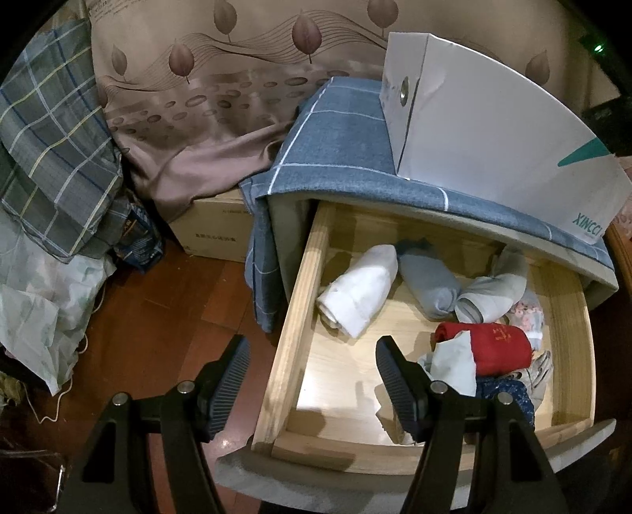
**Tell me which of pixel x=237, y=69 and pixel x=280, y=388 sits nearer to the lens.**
pixel x=280, y=388

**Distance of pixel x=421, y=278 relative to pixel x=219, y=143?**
0.537 meters

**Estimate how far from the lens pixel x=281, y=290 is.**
0.316 meters

